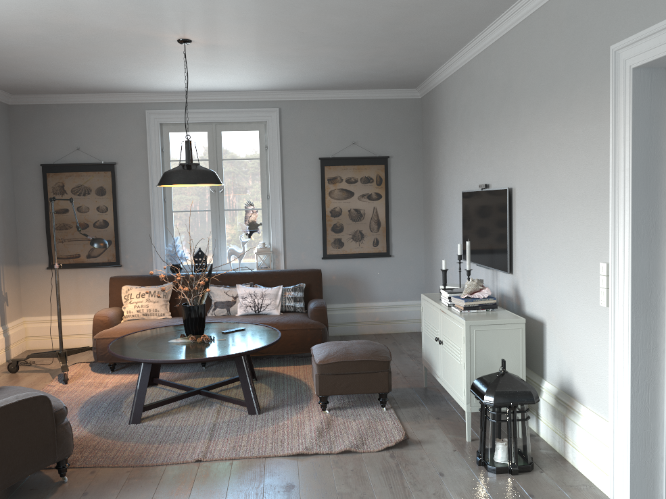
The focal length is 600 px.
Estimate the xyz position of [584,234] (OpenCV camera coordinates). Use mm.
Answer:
(1346, -80, 3221)

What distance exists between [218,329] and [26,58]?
2689 mm

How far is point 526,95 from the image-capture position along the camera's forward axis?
154 inches

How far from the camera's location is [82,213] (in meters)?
6.46

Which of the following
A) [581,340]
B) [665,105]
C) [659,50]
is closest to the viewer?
[659,50]

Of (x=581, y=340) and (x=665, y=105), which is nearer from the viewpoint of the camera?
(x=665, y=105)

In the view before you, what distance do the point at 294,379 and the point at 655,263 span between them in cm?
311

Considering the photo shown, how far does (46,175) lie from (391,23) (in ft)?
13.8

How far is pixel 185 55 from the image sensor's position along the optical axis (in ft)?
14.6

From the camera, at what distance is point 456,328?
3.85m

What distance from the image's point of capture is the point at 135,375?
211 inches

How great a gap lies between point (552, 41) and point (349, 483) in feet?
9.05

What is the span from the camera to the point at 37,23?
392 centimetres

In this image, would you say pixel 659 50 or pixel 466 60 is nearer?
pixel 659 50

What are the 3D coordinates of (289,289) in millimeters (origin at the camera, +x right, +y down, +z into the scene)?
(-431, 397, 5967)

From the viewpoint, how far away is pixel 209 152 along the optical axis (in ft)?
21.7

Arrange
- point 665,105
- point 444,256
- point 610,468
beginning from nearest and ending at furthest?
point 665,105
point 610,468
point 444,256

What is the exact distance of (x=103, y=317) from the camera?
548cm

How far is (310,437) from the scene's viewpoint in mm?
3791

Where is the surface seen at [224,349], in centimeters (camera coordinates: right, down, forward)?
(-77, 71, 424)

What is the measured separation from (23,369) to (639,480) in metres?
5.27

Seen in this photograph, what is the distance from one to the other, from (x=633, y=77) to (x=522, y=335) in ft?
5.41

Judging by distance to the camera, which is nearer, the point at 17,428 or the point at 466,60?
the point at 17,428
